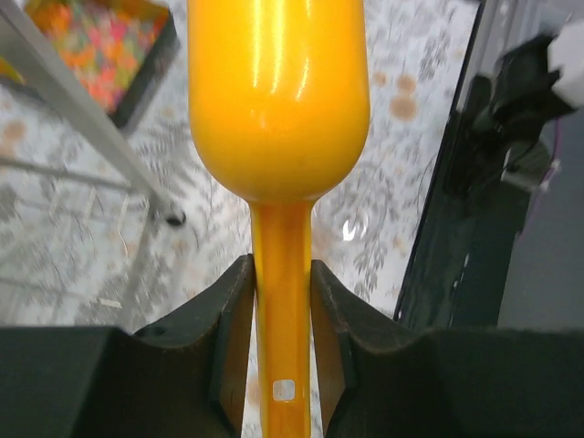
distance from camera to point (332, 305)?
That's 3.7 in.

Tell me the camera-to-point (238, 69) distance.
Around 3.7 in.

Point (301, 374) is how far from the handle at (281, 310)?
Straight line: 1.0 in.

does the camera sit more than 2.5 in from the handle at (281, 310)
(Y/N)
Y

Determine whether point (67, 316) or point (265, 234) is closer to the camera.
Point (265, 234) is closer to the camera.

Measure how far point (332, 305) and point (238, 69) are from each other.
Around 2.6 in, point to point.

